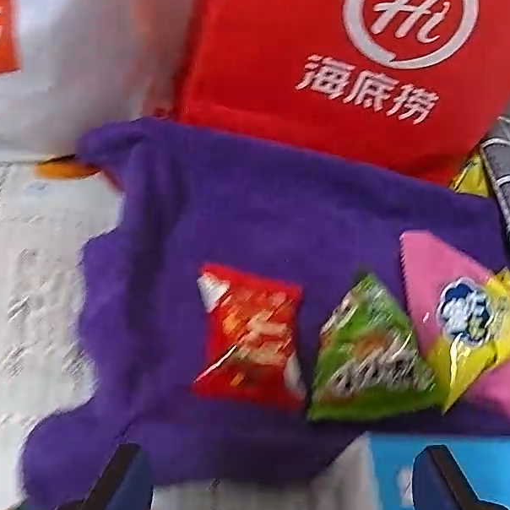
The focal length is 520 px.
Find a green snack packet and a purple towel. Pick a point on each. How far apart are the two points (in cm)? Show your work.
Green snack packet: at (373, 373), depth ≈ 25.6 cm
Purple towel: at (284, 213), depth ≈ 34.2 cm
Gap across the image ≈ 10.8 cm
Depth gap = 34.2 − 25.6 = 8.6 cm
Distance = √(gap across the image² + depth gap²) = √(10.8² + 8.6²) = 13.8 cm
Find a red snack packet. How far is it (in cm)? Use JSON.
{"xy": [251, 331], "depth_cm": 25.3}
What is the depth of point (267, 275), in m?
0.308
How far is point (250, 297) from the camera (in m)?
0.265
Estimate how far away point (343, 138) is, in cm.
34.9
